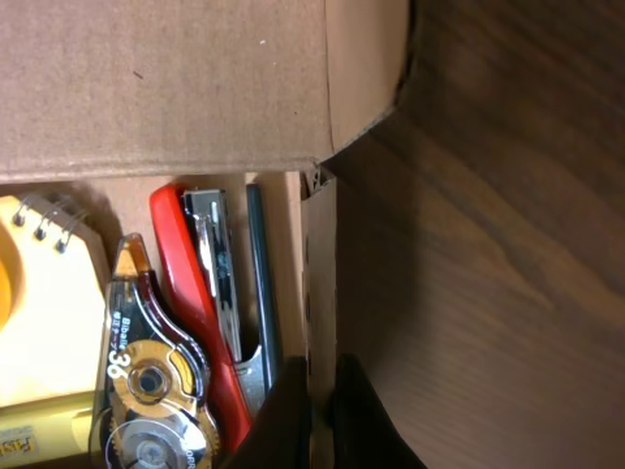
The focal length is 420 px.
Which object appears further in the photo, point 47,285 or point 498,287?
point 498,287

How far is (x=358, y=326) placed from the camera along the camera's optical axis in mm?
181

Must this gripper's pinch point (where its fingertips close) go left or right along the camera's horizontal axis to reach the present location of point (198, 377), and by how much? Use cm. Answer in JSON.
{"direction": "left", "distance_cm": 4.1}

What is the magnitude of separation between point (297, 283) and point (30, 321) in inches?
4.01

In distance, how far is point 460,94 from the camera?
16.4 centimetres

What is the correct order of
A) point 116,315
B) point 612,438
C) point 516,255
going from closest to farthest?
point 116,315 < point 516,255 < point 612,438

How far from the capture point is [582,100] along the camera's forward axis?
16.7 cm

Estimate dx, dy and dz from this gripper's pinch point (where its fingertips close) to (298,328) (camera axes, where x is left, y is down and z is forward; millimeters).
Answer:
(6, 4, 77)

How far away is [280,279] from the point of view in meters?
0.167

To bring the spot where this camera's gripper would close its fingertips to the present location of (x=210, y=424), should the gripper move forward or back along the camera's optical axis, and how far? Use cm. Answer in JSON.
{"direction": "forward", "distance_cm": 5.7}

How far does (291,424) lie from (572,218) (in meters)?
0.160

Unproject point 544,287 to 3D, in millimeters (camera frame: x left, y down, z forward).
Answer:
(-101, 23, 182)

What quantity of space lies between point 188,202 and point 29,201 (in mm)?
58

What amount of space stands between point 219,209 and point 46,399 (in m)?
0.105

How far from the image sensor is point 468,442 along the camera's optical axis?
196mm

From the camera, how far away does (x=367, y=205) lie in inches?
6.73

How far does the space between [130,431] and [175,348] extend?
3.6cm

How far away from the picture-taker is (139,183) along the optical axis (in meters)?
0.161

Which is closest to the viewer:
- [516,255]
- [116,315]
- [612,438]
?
[116,315]

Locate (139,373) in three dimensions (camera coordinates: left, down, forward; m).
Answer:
(0.061, 0.049, 0.149)

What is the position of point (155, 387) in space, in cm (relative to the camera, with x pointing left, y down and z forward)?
(5.5, 5.4, 14.9)

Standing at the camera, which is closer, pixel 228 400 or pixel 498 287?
pixel 228 400

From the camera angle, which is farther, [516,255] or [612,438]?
[612,438]

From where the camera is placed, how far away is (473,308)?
18.2 cm

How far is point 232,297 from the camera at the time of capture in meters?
0.157

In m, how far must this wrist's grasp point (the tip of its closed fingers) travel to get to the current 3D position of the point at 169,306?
0.079

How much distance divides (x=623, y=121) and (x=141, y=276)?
197 millimetres
